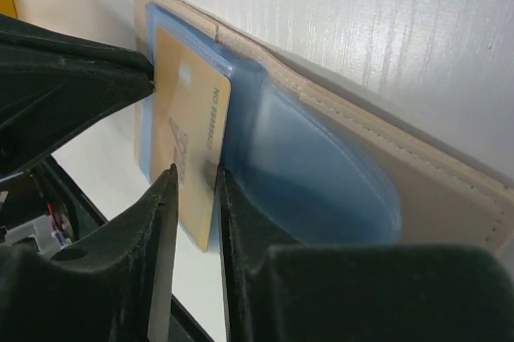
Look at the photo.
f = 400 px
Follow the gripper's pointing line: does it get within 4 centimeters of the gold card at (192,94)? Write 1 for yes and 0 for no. 1
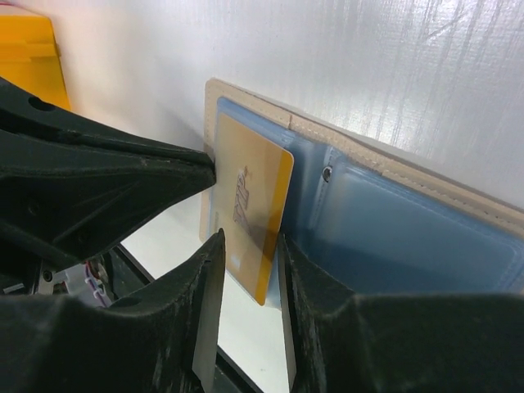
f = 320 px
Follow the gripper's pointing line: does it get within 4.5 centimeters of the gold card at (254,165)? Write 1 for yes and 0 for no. 1
